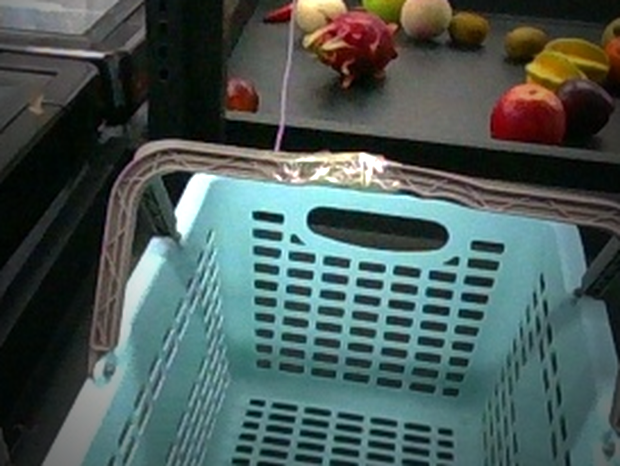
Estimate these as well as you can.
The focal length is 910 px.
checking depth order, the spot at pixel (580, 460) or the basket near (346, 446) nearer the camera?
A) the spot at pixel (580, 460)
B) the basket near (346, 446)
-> A) the spot at pixel (580, 460)
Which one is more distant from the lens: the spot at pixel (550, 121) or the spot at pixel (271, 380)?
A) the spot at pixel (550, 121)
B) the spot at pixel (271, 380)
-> A) the spot at pixel (550, 121)
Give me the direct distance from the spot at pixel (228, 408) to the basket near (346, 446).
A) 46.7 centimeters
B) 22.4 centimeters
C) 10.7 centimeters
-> C) 10.7 centimeters
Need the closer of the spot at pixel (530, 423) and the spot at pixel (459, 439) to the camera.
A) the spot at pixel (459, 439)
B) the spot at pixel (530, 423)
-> B) the spot at pixel (530, 423)
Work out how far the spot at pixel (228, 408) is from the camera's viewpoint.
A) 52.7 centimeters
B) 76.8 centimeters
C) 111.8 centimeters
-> B) 76.8 centimeters
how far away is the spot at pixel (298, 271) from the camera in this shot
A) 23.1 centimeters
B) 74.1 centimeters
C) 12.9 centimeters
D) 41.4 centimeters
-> B) 74.1 centimeters
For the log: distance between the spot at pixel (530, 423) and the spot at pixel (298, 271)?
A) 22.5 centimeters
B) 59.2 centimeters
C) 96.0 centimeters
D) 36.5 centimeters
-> A) 22.5 centimeters
